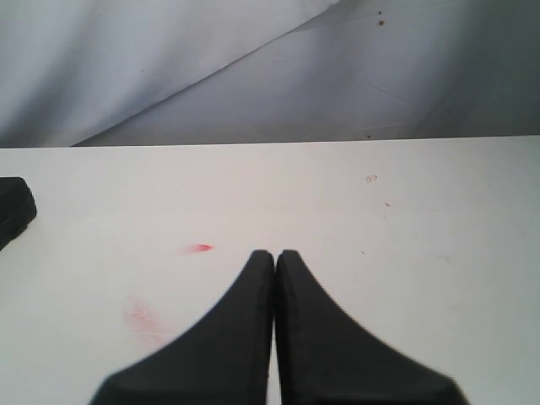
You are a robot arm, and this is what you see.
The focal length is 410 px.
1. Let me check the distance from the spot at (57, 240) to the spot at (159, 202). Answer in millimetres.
Just about 126 mm.
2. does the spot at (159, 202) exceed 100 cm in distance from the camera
no
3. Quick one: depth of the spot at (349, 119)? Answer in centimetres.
The depth is 98.5 cm.
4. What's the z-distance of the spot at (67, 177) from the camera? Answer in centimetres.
I'd estimate 64.3 cm.
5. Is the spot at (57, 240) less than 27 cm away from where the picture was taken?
no
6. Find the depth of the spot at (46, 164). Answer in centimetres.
Maybe 69.6 cm.
